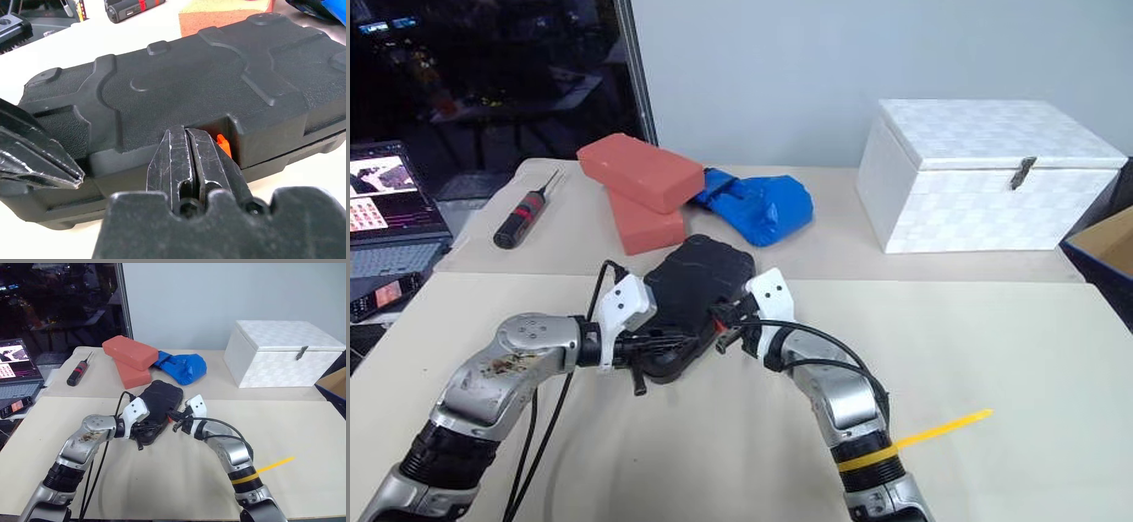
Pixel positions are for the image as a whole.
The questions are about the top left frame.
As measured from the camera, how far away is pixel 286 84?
11.7cm

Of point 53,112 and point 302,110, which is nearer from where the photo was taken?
point 302,110

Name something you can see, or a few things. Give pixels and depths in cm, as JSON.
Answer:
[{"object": "black tool case", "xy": [216, 86], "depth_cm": 12.7}]

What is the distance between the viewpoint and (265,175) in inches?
5.48

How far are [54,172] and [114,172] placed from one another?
0.026 metres

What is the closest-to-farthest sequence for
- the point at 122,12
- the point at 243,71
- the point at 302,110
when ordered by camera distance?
the point at 302,110
the point at 243,71
the point at 122,12

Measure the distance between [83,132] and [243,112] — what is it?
0.088 meters

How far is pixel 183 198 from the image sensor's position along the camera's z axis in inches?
2.52

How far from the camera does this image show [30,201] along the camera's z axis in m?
0.109

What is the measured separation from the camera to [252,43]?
0.157m

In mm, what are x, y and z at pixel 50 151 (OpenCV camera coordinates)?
(-55, 10, 97)

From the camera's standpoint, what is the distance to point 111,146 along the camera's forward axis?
10.8cm

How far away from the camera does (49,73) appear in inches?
6.80

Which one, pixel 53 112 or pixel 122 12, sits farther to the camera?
pixel 122 12

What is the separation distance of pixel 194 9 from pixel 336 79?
7.42 inches

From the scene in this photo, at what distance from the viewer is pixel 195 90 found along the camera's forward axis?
0.423ft

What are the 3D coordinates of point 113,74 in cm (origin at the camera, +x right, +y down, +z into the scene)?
(-4.2, -4.1, 15.8)

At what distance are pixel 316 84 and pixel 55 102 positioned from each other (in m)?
0.161
